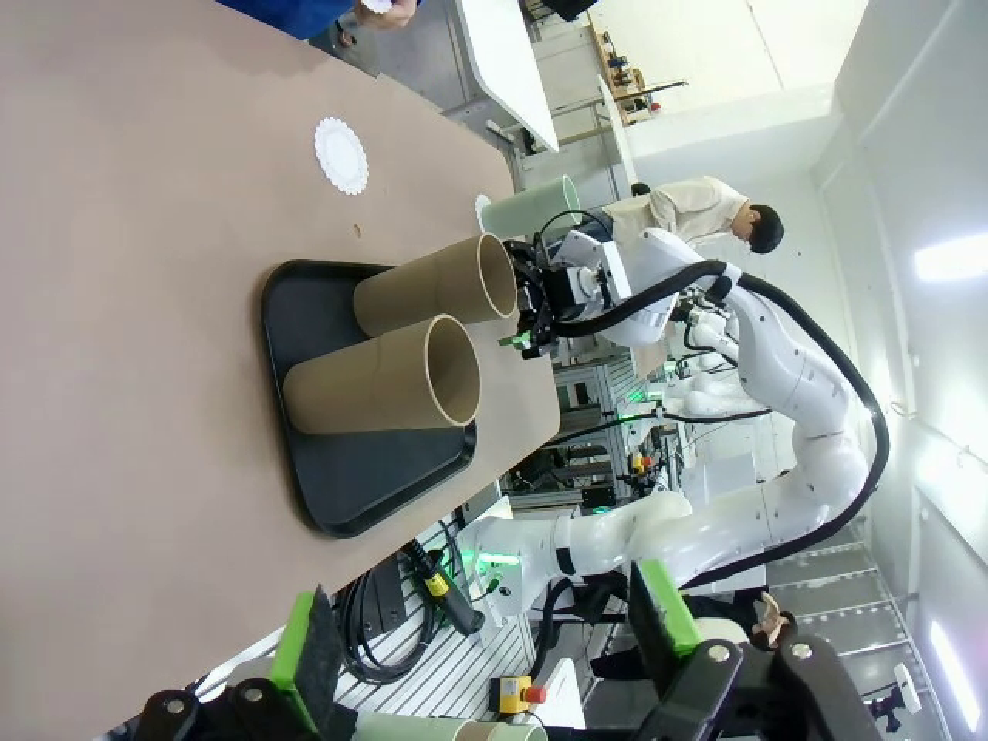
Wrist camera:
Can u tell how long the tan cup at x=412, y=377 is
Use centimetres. 16.6 centimetres
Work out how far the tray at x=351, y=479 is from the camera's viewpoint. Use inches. 20.4 inches
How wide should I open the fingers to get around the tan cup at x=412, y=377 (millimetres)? 70 millimetres
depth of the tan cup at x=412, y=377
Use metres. 0.398 metres
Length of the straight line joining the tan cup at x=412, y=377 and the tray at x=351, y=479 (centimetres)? 17.3 centimetres
